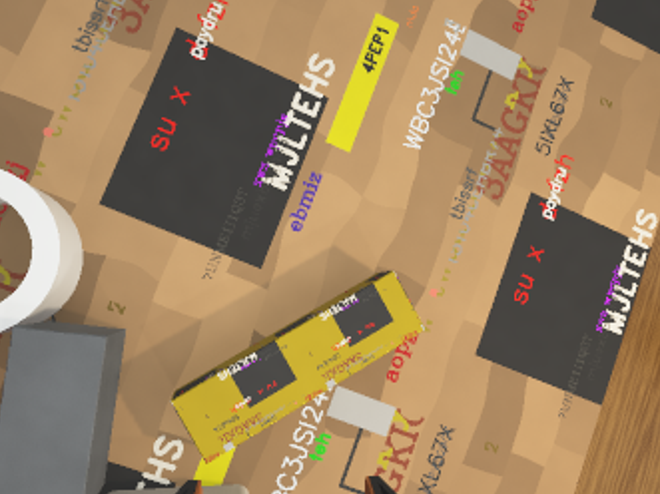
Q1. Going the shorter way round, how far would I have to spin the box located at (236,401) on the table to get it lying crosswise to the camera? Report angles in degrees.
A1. 30

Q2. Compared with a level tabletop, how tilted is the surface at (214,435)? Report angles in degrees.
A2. 0

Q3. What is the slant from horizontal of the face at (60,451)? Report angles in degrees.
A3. 0

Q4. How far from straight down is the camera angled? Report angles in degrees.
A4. 15

